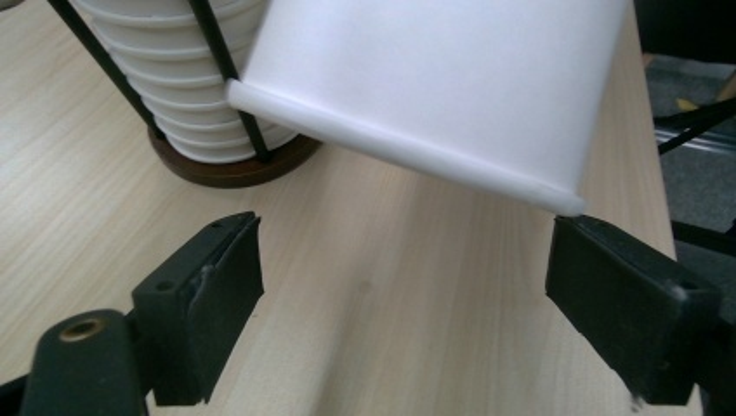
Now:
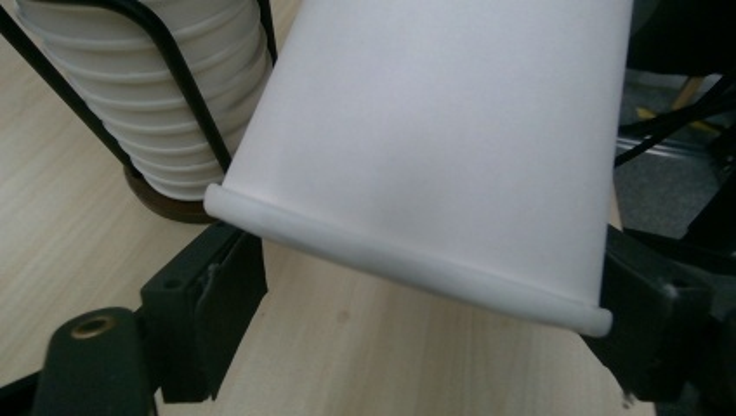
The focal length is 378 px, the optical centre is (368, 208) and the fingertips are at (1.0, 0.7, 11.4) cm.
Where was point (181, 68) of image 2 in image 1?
[205, 11]
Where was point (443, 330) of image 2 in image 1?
[470, 305]
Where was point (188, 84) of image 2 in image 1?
[211, 28]
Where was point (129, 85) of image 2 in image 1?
[151, 30]
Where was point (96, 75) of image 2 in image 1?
[117, 18]
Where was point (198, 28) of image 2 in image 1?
out of view
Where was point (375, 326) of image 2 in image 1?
[398, 298]
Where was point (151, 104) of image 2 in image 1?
[175, 53]
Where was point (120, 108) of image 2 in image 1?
[143, 57]
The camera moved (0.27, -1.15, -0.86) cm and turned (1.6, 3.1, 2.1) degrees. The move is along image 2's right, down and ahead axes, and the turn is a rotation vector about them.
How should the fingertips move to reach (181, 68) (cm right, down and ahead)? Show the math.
Same point in image 1: (205, 11)
Lens distortion: small
With the camera's turn undone = (205, 11) rotated by (-1.6, -3.1, -2.1) degrees = (176, 26)
Disparity in y = 26 - 68 = -42 px
Pixels from centre = 26 - 208 = -182 px
Depth = (focal length · move down - pixels from centre · move ahead) / disparity = (378 · (-1.15) - (-182) · (-0.86)) / (-42) = (-434.7 - 156.52) / (-42) = -591.22 / (-42) = 14.1 cm
Right of the camera = (x - centre x) · depth / focal length = (181 - 368) · 14.1 / 378 = -7.0 cm
Down from the camera = (y - centre y) · depth / focal length = (68 - 208) · 14.1 / 378 = -5.2 cm
From the fingertips = (right, down, depth) - fingertips = (-7.0, -5.2, 14.1) - (1.0, 0.7, 11.4) = (-8.0, -5.9, 2.7) cm
Would closing now pinch that exact spot? no
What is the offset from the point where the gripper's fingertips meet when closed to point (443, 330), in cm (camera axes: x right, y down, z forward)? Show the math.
Same point in image 1: (470, 305)
Lens distortion: small
With the camera's turn undone = (470, 305) rotated by (-1.6, -3.1, -2.1) degrees = (453, 312)
Disparity in y = 312 - 330 = -18 px
Pixels from centre = 312 - 208 = 104 px
Depth = (focal length · move down - pixels from centre · move ahead) / disparity = (378 · (-1.15) - 104 · (-0.86)) / (-18) = (-434.7 - (-89.44)) / (-18) = -345.26 / (-18) = 19.2 cm
Right of the camera = (x - centre x) · depth / focal length = (443 - 368) · 19.2 / 378 = 3.8 cm
Down from the camera = (y - centre y) · depth / focal length = (330 - 208) · 19.2 / 378 = 6.2 cm
From the fingertips = (right, down, depth) - fingertips = (3.8, 6.2, 19.2) - (1.0, 0.7, 11.4) = (2.8, 5.5, 7.8) cm
Would closing now pinch that exact spot? no
